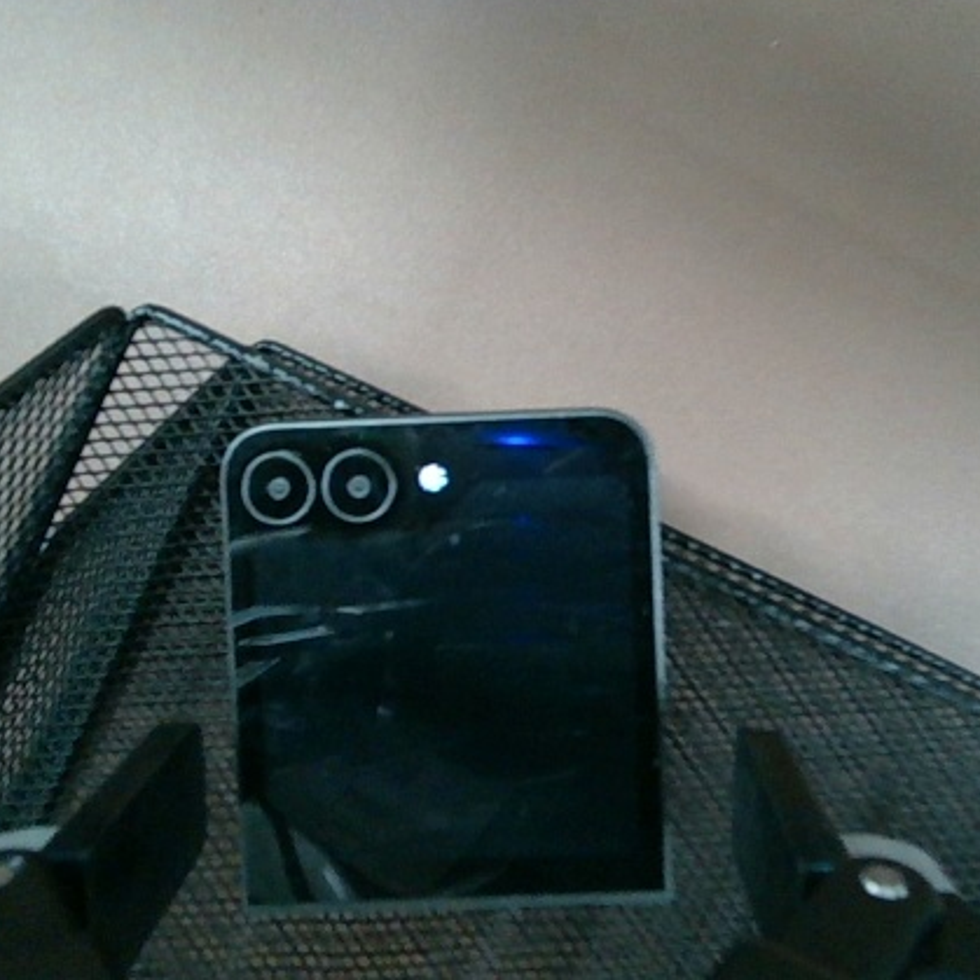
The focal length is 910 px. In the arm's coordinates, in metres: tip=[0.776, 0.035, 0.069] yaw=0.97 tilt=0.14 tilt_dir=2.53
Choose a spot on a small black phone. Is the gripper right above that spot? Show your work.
Small black phone: at (445, 658)
Spot straight below the gripper: (477, 751)
Error right in the image ≈ -0.004 m
Error up in the image ≈ 0.020 m
Image right, in the arm's axes = (cos(yaw), sin(yaw)) = (cos(0.97), sin(0.97)) = (0.565, 0.825)
Image up, in the arm's axes = (-sin(yaw), cos(yaw)) = (-0.825, 0.565)
Move = error right * image right + error up * image up = -0.004 * (0.565, 0.825) + 0.020 * (-0.825, 0.565) = (-0.019, 0.008) m
New position = tip + move = (0.776, 0.035) + (-0.019, 0.008) = (0.757, 0.043) m
Distance to move = sqrt((-0.019)^2 + 0.008^2) = 0.021 m
Lined up (within 0.02 m)? 0.021 >= 0.02, so no
